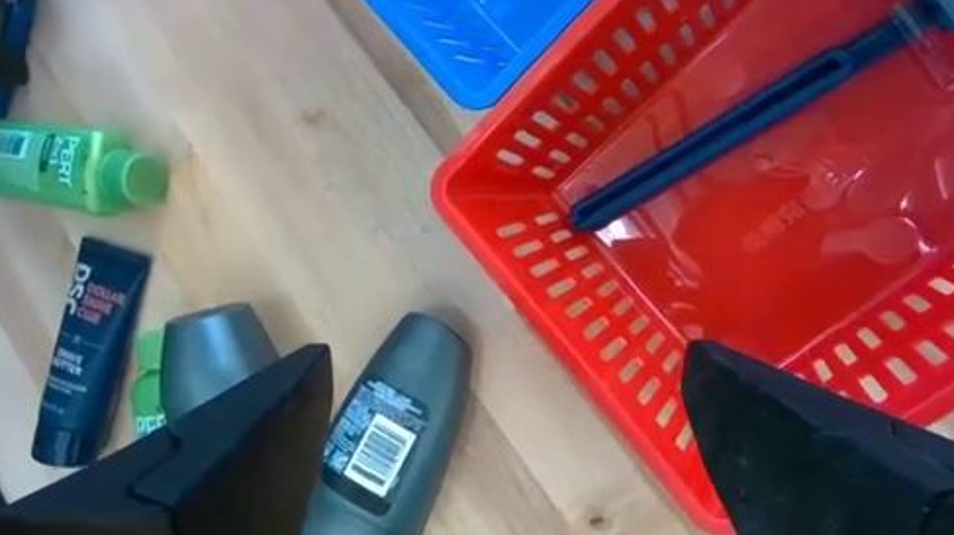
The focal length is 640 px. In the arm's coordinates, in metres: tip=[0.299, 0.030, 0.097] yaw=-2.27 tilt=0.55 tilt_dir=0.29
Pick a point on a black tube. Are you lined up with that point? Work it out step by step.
Black tube: at (87, 351)
Where the gripper would land: (623, 325)
Gap right in the picture ≈ -0.240 m
Gap up in the picture ≈ -0.030 m
Picture right, in the arm's axes = (cos(yaw), sin(yaw)) = (cos(-2.27), sin(-2.27)) = (-0.644, -0.765)
Picture up, in the arm's axes = (-sin(yaw), cos(yaw)) = (0.765, -0.644)
Move = gap right × picture right + gap up × picture up = -0.240 × (-0.644, -0.765) + (-0.030) × (0.765, -0.644) = (0.132, 0.203) m
Target = tip + move = (0.299, 0.030) + (0.132, 0.203) = (0.431, 0.233) m
Distance to move = √(0.132² + 0.203²) = 0.242 m
Lined up (within 0.02 m)? 0.242 ≥ 0.02, so no
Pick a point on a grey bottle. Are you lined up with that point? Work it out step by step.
Grey bottle: at (377, 449)
Where the gripper would land: (623, 325)
Gap right in the picture ≈ -0.078 m
Gap up in the picture ≈ -0.046 m
Picture right, in the arm's axes = (cos(yaw), sin(yaw)) = (cos(-2.27), sin(-2.27)) = (-0.644, -0.765)
Picture up, in the arm's axes = (-sin(yaw), cos(yaw)) = (0.765, -0.644)
Move = gap right × picture right + gap up × picture up = -0.078 × (-0.644, -0.765) + (-0.046) × (0.765, -0.644) = (0.015, 0.089) m
Target = tip + move = (0.299, 0.030) + (0.015, 0.089) = (0.314, 0.119) m
Distance to move = √(0.015² + 0.089²) = 0.090 m
Lined up (within 0.02 m)? 0.090 ≥ 0.02, so no
